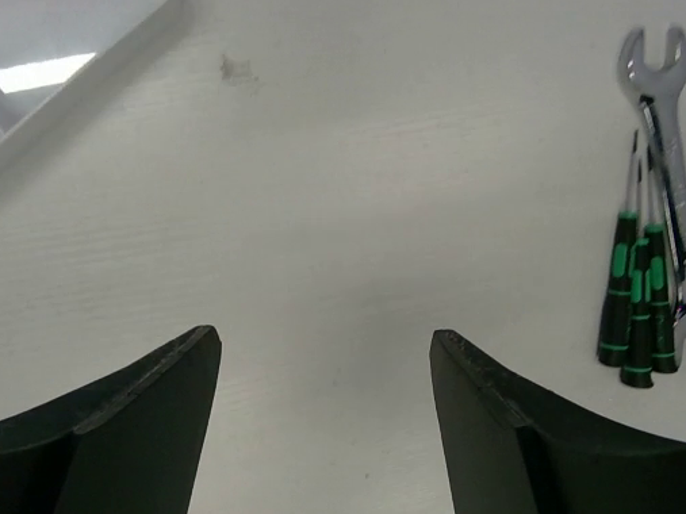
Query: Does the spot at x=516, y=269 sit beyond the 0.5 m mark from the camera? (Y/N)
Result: N
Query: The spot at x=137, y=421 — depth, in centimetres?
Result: Its depth is about 9.3 cm.
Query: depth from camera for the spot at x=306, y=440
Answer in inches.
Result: It's 12.2 in away.
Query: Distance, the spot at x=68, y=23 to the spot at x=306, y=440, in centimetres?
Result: It's about 24.7 cm.
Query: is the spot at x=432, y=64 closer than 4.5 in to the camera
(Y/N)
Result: N
